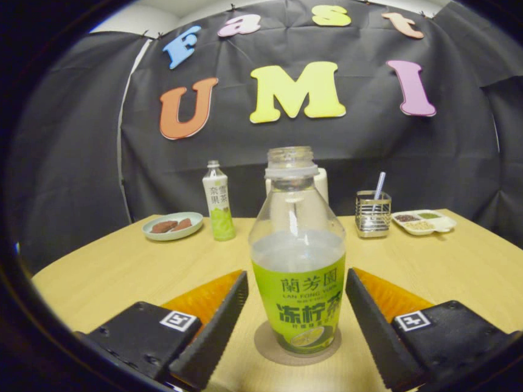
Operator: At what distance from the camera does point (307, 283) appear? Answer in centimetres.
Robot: 9.9 centimetres or so.
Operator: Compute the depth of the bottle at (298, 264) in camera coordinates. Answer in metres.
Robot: Estimated at 0.100 metres.
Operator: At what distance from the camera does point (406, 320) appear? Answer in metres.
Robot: Point (406, 320) sits about 0.051 metres away.
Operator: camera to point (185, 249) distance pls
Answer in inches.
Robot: I'd say 16.0 inches.
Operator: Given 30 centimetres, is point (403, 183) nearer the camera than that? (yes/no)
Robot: No.
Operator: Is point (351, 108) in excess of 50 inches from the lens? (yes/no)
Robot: No.
